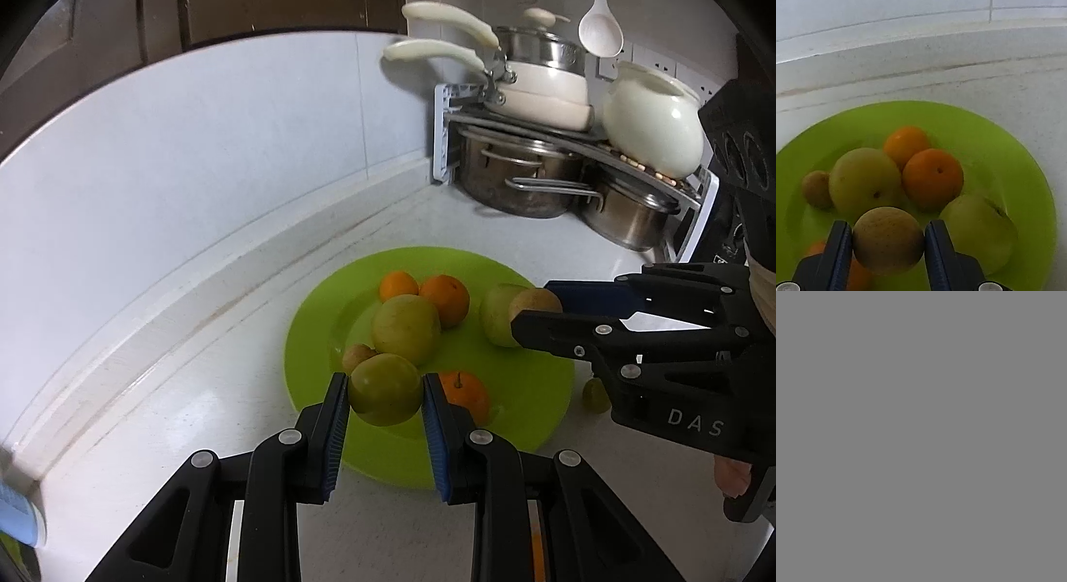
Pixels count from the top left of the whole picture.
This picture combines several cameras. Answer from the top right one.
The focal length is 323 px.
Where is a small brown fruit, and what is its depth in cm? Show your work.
Location: (816, 189)
Edges: (813, 171), (818, 209)
Size in the image = √((818 - 813)² + (209 - 171)²) = 38 px
Physical size ≈ 2.8 cm
Depth = focal length · physical size / size in the image = 323 · 2.8 / 38 = 23.8 cm
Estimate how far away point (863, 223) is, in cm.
12.0
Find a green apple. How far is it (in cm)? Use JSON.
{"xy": [980, 230], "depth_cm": 16.1}
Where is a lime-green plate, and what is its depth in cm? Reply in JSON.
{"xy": [1019, 149], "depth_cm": 23.5}
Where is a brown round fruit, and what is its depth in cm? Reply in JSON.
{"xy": [887, 240], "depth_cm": 11.4}
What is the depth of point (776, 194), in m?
0.237
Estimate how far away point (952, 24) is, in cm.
34.0
